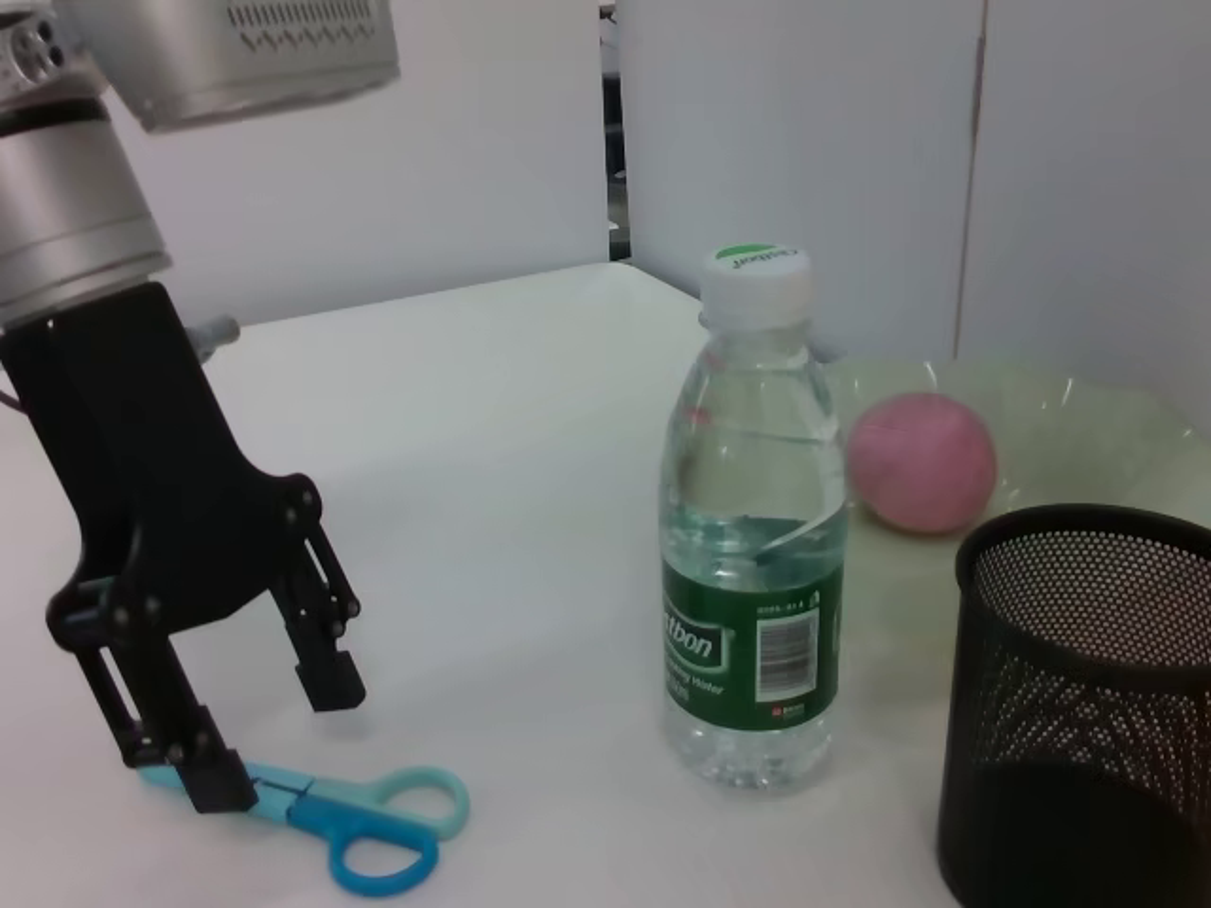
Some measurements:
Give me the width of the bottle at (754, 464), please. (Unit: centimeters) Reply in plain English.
Maybe 5.7 centimeters.
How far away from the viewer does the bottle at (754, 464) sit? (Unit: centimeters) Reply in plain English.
It's about 34.0 centimeters away.
